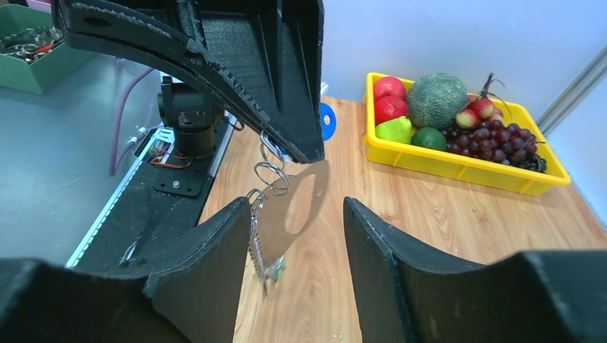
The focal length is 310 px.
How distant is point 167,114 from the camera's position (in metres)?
0.409

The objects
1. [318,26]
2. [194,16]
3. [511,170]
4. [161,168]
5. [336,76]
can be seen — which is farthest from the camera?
[336,76]

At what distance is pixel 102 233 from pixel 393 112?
0.523m

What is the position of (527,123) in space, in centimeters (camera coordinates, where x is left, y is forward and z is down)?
(-49.0, 65.7, -9.9)

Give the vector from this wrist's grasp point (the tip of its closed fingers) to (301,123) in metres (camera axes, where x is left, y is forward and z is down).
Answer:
(-0.007, 0.006, -0.041)

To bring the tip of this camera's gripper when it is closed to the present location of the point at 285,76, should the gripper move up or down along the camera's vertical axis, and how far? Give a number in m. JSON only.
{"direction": "up", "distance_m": 0.063}

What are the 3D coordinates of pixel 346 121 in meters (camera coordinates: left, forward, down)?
(-0.100, 0.662, -0.103)

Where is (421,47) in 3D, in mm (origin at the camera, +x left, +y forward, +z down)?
(-267, 670, -269)

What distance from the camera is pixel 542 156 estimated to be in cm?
60.1

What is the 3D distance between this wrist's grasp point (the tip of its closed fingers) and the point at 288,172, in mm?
386

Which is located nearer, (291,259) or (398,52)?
(291,259)

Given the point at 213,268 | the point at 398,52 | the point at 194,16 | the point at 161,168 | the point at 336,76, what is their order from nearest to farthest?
the point at 213,268, the point at 194,16, the point at 161,168, the point at 398,52, the point at 336,76

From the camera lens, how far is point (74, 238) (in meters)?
0.393

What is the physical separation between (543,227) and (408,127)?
0.300 meters

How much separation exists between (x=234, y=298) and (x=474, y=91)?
31.20 inches

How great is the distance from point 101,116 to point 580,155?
38.68 inches

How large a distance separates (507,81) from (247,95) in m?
0.780

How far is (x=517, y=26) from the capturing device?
619 mm

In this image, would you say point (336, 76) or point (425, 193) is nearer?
point (425, 193)

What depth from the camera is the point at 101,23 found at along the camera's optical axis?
99 mm

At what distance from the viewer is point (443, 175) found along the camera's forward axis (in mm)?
582

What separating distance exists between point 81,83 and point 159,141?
239mm

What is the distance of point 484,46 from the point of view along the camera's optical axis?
25.71 inches

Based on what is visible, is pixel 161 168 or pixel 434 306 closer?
pixel 434 306

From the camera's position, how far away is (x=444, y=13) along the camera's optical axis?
24.33 inches

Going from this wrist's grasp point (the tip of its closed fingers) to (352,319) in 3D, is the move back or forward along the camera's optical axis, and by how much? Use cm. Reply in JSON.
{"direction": "forward", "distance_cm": 23.2}

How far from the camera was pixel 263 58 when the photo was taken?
5.51 inches
